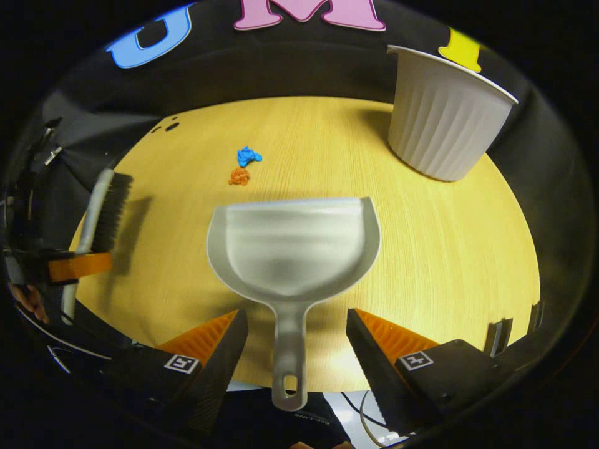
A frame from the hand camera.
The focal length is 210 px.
depth of the grey dustpan near 293,249
The grey dustpan near 293,249 sits 23.1 centimetres from the camera.
I want to know how far the spot at 337,83 is from the camera.
In this image, the depth of the spot at 337,83 is roughly 40.5 centimetres.
Given the orange scrap near 238,176 and the spot at 259,96, return the one closer to the camera.
Depth-wise, of the orange scrap near 238,176 and the spot at 259,96, the nearer is the orange scrap near 238,176.
Compute the depth of the spot at 269,100 in camera coordinates.
In this image, the depth of the spot at 269,100 is roughly 46.4 centimetres.
What is the depth value of the spot at 130,165?
The range from the camera to the spot at 130,165 is 35.8 centimetres.
Range to the spot at 447,294?
Relative to the camera, the spot at 447,294 sits at a depth of 18.7 centimetres.
depth from camera for the spot at 353,236
In camera coordinates, the spot at 353,236 has a depth of 23.4 centimetres.
